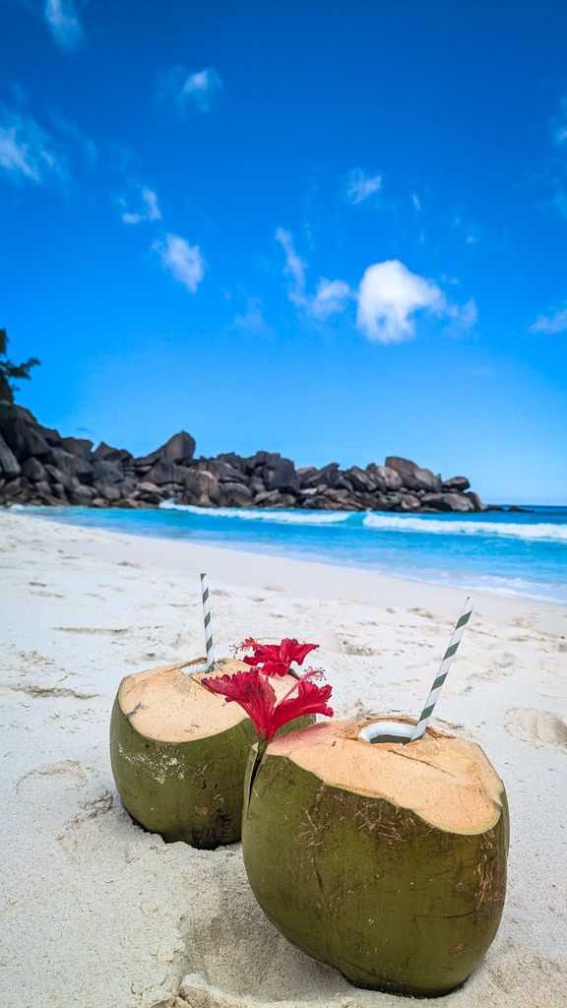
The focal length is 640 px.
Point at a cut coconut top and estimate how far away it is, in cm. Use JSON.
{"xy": [402, 771], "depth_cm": 37.6}
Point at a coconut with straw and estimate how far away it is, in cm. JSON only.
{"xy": [378, 848], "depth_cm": 35.0}
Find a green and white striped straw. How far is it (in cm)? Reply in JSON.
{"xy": [443, 669], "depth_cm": 43.6}
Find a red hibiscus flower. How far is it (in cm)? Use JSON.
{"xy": [267, 699], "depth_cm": 41.7}
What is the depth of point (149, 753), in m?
0.486
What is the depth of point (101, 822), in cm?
54.0
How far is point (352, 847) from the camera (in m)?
0.353
